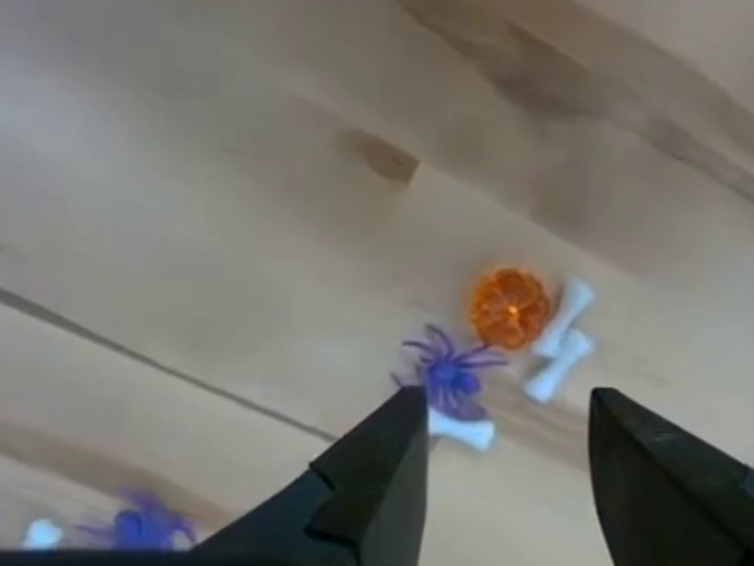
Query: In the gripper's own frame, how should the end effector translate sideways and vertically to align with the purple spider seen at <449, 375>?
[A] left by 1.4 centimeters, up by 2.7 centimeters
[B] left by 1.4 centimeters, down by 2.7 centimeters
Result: [B] left by 1.4 centimeters, down by 2.7 centimeters
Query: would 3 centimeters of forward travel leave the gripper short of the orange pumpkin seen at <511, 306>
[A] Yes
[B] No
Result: [A] Yes
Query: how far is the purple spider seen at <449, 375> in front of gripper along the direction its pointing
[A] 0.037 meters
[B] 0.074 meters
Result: [B] 0.074 meters
